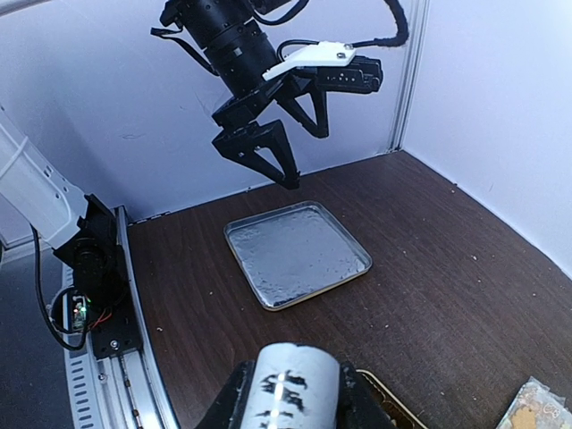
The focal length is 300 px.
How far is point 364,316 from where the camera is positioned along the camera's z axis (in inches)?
15.26

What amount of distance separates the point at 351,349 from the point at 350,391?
12.20 inches

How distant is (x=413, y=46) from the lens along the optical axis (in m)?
0.647

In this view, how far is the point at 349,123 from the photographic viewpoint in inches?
28.02

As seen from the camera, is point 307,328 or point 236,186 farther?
point 236,186

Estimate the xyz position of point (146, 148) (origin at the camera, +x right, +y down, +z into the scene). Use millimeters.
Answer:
(-265, -116, 507)

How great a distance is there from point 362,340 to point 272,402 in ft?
1.105

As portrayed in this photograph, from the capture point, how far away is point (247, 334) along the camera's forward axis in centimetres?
36.1

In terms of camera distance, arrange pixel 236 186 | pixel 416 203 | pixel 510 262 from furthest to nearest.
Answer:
pixel 236 186 > pixel 416 203 > pixel 510 262

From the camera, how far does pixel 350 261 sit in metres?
0.464

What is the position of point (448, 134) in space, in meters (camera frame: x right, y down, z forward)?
(0.394, -0.194, 0.671)

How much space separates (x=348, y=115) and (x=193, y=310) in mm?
550

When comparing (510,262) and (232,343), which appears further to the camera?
(510,262)

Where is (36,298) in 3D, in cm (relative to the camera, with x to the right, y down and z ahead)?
(-40.6, 13.9, 35.2)

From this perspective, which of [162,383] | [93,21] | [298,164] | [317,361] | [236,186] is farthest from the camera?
[298,164]

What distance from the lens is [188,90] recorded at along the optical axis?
487 mm

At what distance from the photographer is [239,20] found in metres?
0.220

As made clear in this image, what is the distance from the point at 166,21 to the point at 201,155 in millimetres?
365

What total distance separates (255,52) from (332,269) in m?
0.323

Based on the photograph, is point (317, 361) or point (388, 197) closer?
point (317, 361)

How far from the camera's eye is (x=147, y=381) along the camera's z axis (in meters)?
0.296

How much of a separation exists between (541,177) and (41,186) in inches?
31.87

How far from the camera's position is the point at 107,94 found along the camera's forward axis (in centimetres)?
41.7
